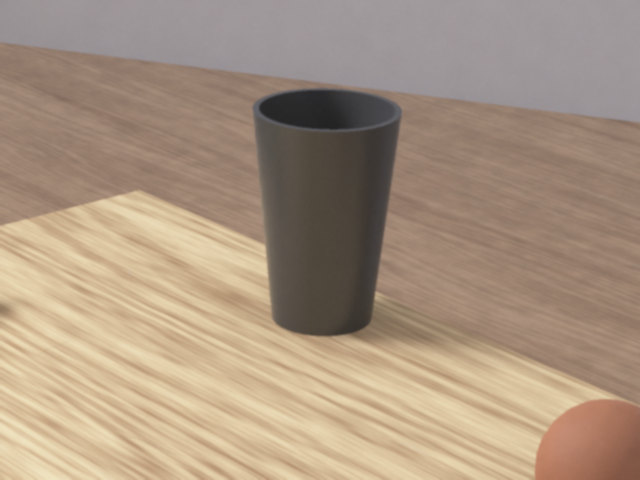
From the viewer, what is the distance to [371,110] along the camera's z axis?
92.7 cm

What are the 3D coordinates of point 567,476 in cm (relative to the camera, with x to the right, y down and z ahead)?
(9.5, 9.1, 70.9)

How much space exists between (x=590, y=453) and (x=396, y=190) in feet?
10.321

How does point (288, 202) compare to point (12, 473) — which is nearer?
point (12, 473)

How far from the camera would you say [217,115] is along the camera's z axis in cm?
431.0

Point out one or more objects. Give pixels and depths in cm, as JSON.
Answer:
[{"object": "cup", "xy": [324, 203], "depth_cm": 88.4}]

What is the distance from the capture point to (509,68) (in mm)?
4411

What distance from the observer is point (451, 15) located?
4.417m

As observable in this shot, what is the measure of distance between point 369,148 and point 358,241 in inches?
1.93

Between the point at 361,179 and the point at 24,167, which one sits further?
the point at 24,167

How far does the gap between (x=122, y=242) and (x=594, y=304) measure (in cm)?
234.7

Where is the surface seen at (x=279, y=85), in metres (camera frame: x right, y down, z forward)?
(-0.100, -0.382, 4.558)

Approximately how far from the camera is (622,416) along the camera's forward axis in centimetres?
71.5

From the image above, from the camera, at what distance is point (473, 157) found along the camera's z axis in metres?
4.065

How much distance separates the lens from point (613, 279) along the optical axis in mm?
3412

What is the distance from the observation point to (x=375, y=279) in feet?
3.030

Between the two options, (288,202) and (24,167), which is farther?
(24,167)

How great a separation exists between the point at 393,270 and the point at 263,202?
2525mm
